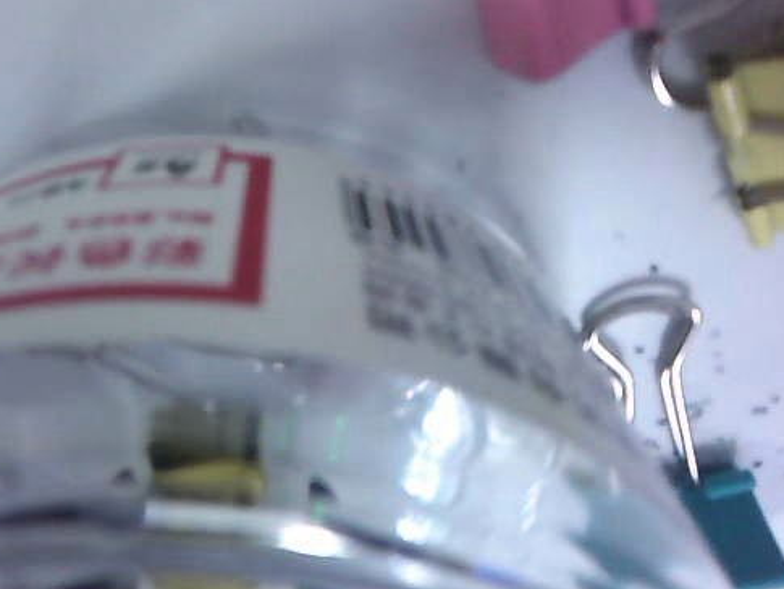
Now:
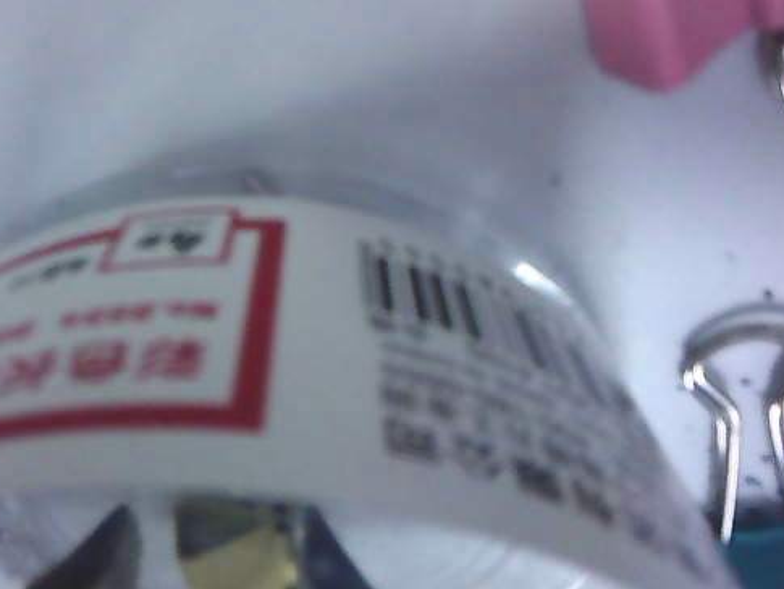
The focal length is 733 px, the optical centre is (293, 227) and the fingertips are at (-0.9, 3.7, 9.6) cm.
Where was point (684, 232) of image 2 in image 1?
[578, 211]
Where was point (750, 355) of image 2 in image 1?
[642, 324]
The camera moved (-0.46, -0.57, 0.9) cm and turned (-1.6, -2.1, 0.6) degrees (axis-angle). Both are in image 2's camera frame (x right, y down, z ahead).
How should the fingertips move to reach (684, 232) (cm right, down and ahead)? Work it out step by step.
In image 1: (578, 211)
Lens distortion: small
With the camera's turn undone = (578, 211) rotated by (1.6, 2.1, -0.6) degrees = (609, 187)
Disparity in x = 609 - 684 = -75 px
Pixels from centre = 609 - 293 = 316 px
Depth = (focal length * move right - pixels from centre * move ahead) / disparity = (733 * (-0.46) - 316 * 0.9) / (-75) = (-337.18 - 284.4) / (-75) = -621.58 / (-75) = 8.3 cm
Right of the camera = (x - centre x) * depth / focal length = (684 - 293) * 8.3 / 733 = 4.4 cm
Down from the camera = (y - centre y) * depth / focal length = (232 - 227) * 8.3 / 733 = 0.1 cm
Offset = (right, down, depth) - fingertips = (4.4, 0.1, 8.3) - (-0.9, 3.7, 9.6) = (5.3, -3.6, -1.3) cm
Would closing now pinch that exact spot? no
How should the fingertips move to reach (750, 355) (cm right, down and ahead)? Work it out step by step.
In image 1: (642, 324)
Lens distortion: small
With the camera's turn undone = (642, 324) rotated by (1.6, 2.1, -0.6) degrees = (675, 301)
Disparity in x = 675 - 750 = -75 px
Pixels from centre = 675 - 293 = 382 px
Depth = (focal length * move right - pixels from centre * move ahead) / disparity = (733 * (-0.46) - 382 * 0.9) / (-75) = (-337.18 - 343.8) / (-75) = -680.98 / (-75) = 9.1 cm
Right of the camera = (x - centre x) * depth / focal length = (750 - 293) * 9.1 / 733 = 5.7 cm
Down from the camera = (y - centre y) * depth / focal length = (355 - 227) * 9.1 / 733 = 1.6 cm
Offset = (right, down, depth) - fingertips = (5.7, 1.6, 9.1) - (-0.9, 3.7, 9.6) = (6.6, -2.1, -0.5) cm
Would closing now pinch that exact spot? no
